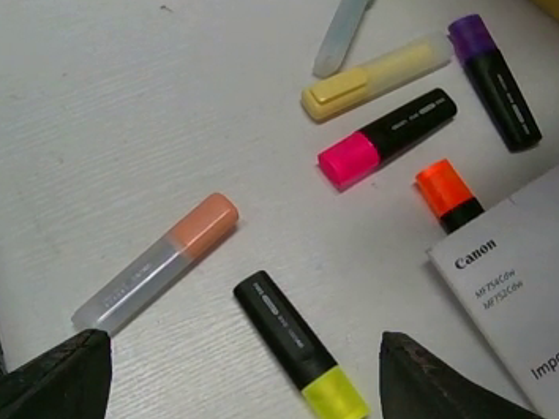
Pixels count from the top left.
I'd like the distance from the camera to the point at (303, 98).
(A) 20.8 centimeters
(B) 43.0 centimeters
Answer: (B) 43.0 centimeters
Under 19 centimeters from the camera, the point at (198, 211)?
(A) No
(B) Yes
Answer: (A) No
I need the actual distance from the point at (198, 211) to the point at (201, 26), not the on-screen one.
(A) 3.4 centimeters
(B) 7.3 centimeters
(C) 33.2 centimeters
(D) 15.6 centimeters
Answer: (D) 15.6 centimeters
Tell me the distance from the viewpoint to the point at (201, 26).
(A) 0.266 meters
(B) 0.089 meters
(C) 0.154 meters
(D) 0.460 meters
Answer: (D) 0.460 meters
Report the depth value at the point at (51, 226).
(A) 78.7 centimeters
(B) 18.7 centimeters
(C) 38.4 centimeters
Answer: (C) 38.4 centimeters
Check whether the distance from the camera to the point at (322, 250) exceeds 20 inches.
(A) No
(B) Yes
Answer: (A) No
